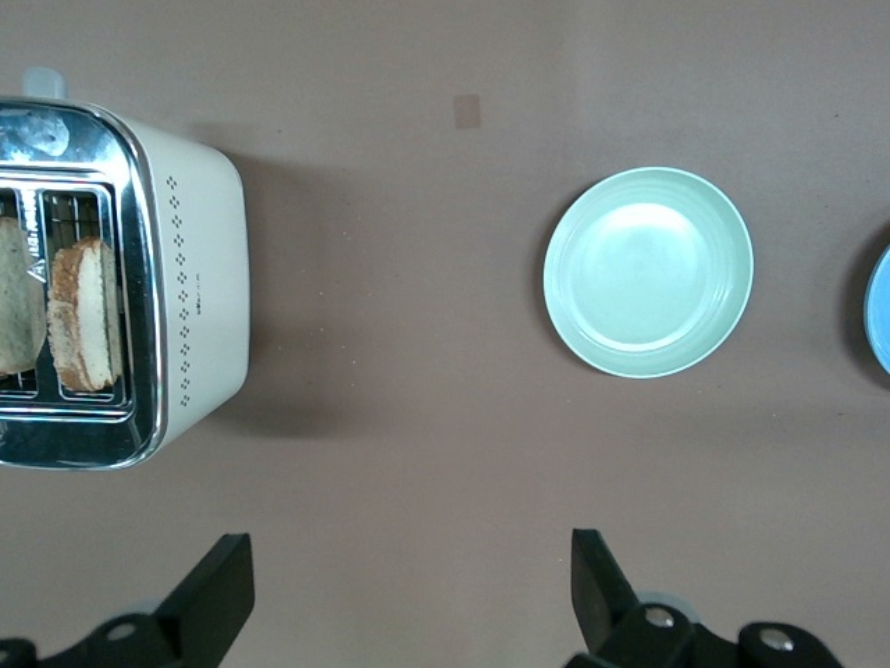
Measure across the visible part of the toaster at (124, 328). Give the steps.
Actual span ≈ 23.5 cm
Edges: (124, 118), (124, 466)
Span in the image = 466 − 118 = 348 px
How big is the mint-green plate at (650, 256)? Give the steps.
Actual span ≈ 20.0 cm
Edges: (648, 167), (648, 377)
Span in the image = 377 − 167 = 210 px
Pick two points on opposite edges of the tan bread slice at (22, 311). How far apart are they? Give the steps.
Actual span ≈ 9.4 cm
Edges: (22, 231), (22, 370)
Span in the image = 370 − 231 = 139 px
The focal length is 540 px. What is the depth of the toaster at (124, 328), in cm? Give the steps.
Depth = focal length × actual span / span in the image = 540 × 23.5 / 348 = 36.5 cm
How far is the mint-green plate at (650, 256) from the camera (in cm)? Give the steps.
Depth = focal length × actual span / span in the image = 540 × 20.0 / 210 = 51.4 cm
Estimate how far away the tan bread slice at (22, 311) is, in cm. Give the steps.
Depth = focal length × actual span / span in the image = 540 × 9.4 / 139 = 36.5 cm
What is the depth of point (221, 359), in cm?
45.9
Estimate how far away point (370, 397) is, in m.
0.555
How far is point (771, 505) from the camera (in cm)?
57.7
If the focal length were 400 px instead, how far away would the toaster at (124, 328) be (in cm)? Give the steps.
Depth = focal length × actual span / span in the image = 400 × 23.5 / 348 = 27.0 cm
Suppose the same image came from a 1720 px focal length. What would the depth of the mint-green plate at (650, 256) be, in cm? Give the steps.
Depth = focal length × actual span / span in the image = 1720 × 20.0 / 210 = 163.8 cm
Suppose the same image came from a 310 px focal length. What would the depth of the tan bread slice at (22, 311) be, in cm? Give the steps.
Depth = focal length × actual span / span in the image = 310 × 9.4 / 139 = 21.0 cm
